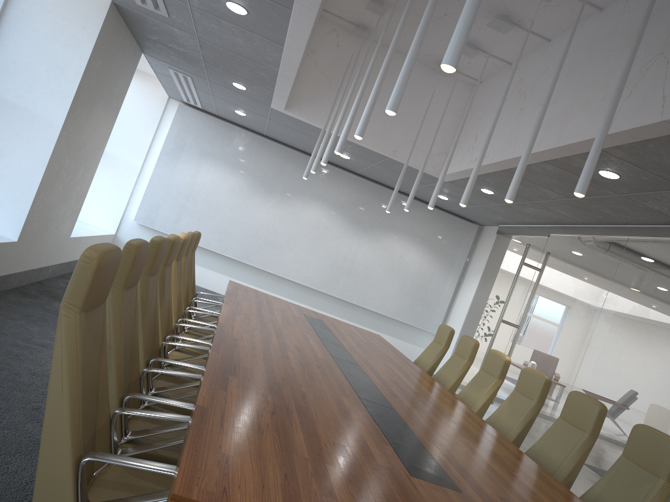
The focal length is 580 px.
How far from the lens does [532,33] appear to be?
676cm

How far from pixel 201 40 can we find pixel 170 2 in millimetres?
909

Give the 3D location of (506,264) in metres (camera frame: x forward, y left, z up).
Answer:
(10.67, -3.16, -0.25)

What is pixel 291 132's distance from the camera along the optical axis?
10.2 meters

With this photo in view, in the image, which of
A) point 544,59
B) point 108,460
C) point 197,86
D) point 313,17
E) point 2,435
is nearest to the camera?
point 108,460

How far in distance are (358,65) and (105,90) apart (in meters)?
3.63

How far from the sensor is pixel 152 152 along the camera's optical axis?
11437 mm

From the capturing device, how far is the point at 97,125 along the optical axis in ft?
25.3

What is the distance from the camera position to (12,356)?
15.5 feet

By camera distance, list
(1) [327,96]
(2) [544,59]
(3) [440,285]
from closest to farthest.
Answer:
1. (2) [544,59]
2. (1) [327,96]
3. (3) [440,285]

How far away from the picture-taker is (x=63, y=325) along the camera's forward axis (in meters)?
2.20

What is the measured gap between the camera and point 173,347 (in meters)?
5.05

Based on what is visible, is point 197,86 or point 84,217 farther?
point 84,217

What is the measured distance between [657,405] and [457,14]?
4981 mm

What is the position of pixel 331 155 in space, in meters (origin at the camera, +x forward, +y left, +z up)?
(10.96, 0.07, 1.81)

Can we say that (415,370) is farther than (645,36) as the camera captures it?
Yes

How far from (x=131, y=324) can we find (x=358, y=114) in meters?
6.25

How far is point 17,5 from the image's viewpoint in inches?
250

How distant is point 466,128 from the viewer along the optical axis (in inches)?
340

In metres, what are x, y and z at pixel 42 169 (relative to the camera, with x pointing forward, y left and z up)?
(6.47, 3.27, 0.91)

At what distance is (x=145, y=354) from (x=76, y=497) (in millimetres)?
1622

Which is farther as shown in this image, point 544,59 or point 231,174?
point 231,174

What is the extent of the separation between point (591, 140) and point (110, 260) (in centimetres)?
437
